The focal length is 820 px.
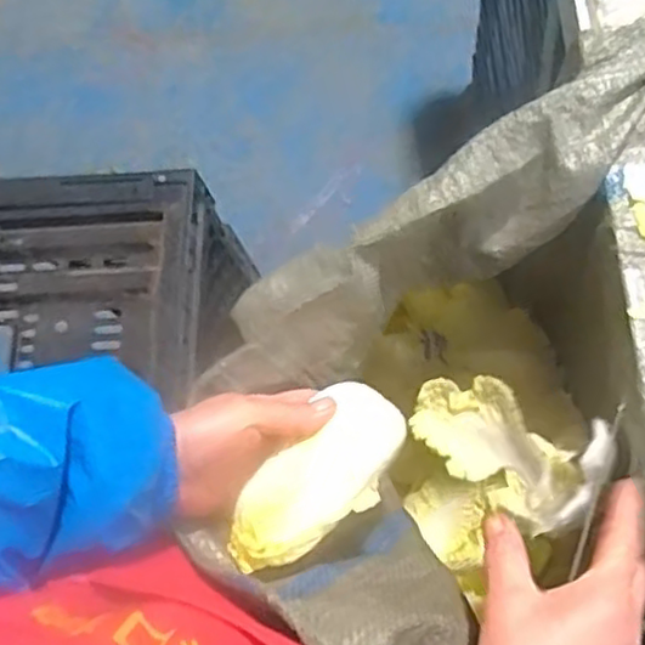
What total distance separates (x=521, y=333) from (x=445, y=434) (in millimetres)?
353

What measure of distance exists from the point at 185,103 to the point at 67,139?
0.746 ft

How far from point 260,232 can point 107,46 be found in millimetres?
442

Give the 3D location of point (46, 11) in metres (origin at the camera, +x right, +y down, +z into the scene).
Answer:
(-0.484, -0.553, 1.513)

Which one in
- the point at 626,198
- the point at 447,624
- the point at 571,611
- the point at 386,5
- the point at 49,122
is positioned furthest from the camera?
the point at 49,122

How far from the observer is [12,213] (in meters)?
0.805

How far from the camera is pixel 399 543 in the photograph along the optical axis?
1.785 feet

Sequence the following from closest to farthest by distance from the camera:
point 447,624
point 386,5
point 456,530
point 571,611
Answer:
point 571,611 < point 447,624 < point 456,530 < point 386,5

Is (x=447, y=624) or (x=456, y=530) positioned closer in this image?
(x=447, y=624)

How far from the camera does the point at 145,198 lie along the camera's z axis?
781 millimetres

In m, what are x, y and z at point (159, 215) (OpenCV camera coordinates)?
(-0.148, -0.099, 0.779)

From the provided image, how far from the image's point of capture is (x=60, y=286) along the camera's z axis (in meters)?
0.788

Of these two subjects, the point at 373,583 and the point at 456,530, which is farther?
the point at 456,530

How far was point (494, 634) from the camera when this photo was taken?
380 mm

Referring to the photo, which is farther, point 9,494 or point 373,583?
point 373,583

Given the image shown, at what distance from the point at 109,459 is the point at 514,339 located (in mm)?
583

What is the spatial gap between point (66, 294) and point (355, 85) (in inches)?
32.17

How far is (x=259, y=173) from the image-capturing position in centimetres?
147.5

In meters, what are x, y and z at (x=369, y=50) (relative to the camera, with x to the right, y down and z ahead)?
(0.084, -0.474, 1.418)

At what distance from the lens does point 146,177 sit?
0.784 metres

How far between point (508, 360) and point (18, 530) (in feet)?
1.974

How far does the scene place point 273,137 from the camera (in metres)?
1.493

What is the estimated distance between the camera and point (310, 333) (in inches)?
20.97
